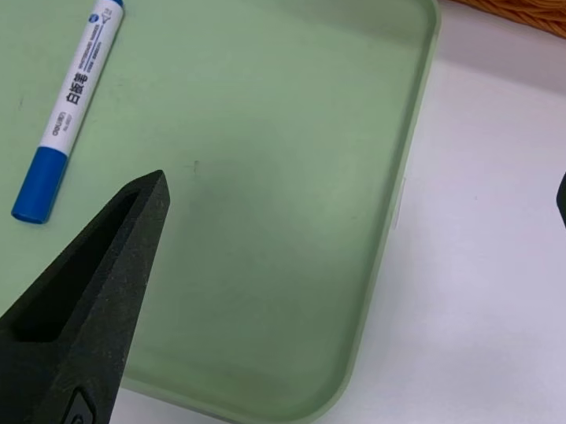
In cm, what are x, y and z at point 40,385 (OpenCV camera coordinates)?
(-3.1, 2.2, 6.7)

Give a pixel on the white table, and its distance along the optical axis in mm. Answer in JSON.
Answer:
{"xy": [518, 277], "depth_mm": 252}

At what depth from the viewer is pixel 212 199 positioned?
0.28m

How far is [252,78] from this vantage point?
0.995 ft

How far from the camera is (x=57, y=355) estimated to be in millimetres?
71

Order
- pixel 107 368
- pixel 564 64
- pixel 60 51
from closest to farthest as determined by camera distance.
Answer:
pixel 107 368 → pixel 564 64 → pixel 60 51

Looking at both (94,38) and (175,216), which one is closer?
(175,216)

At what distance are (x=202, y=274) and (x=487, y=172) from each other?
0.16 meters

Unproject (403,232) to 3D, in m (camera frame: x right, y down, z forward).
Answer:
(0.063, 0.011, 0.265)

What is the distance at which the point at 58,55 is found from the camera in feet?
1.04

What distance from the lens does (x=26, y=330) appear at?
0.08 meters

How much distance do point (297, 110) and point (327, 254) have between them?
0.286 ft

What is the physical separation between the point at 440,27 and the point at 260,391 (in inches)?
9.32

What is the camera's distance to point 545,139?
0.915 ft

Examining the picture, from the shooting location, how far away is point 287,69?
0.30m

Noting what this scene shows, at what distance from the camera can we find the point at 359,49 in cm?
30.7

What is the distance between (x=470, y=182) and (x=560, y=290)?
72 millimetres

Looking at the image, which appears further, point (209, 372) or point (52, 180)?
point (52, 180)
